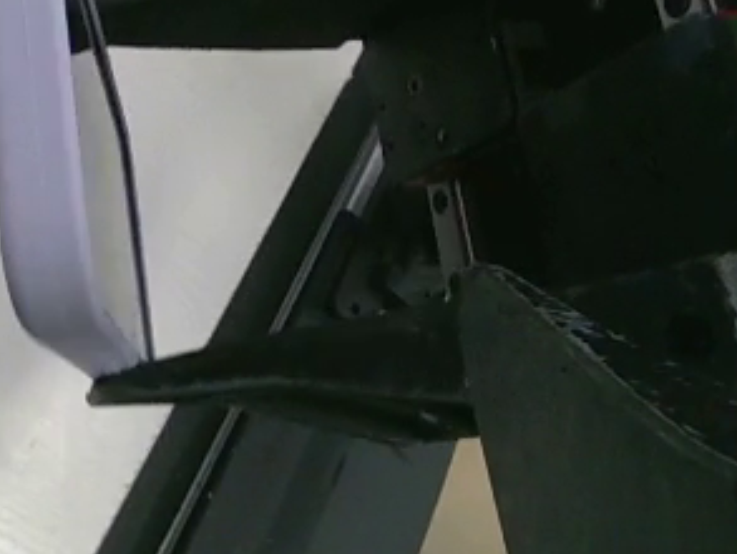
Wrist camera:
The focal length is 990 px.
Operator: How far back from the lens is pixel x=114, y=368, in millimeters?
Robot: 183 mm.
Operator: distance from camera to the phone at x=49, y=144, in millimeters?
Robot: 131 mm.
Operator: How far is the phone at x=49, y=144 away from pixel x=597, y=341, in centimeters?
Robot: 7.5 cm.
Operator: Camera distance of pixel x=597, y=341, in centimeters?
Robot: 11.5 cm.
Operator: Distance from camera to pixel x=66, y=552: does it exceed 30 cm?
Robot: Yes.
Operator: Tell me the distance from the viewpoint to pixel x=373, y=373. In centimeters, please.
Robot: 18.7 cm.
